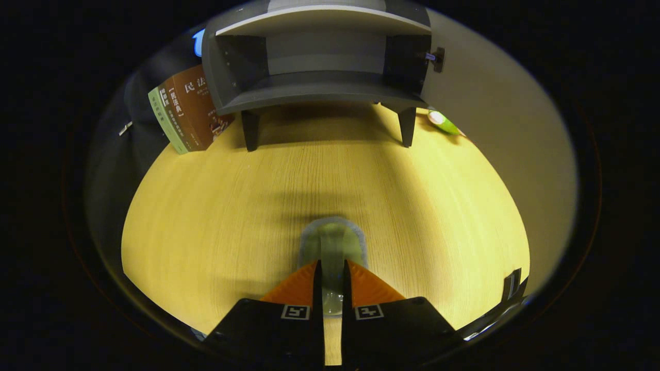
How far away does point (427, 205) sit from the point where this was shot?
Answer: I'd estimate 9 inches.
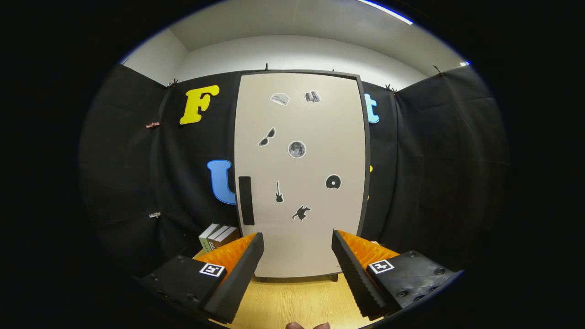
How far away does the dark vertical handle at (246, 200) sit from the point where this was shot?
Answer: I'd estimate 14 inches.
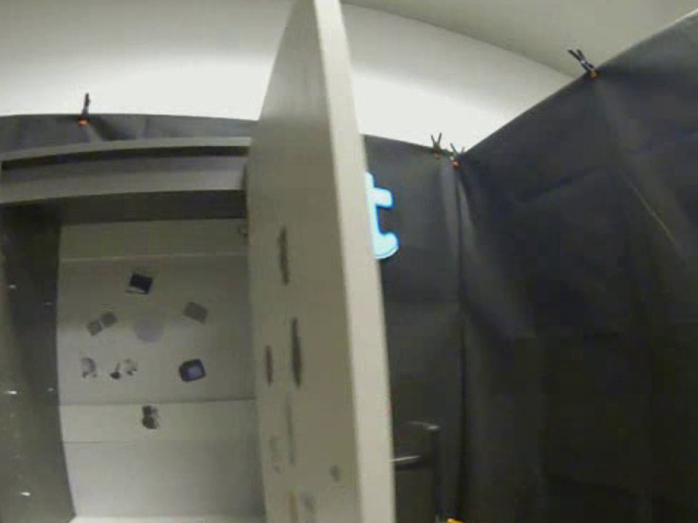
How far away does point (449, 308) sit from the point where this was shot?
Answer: I'd estimate 42 inches.
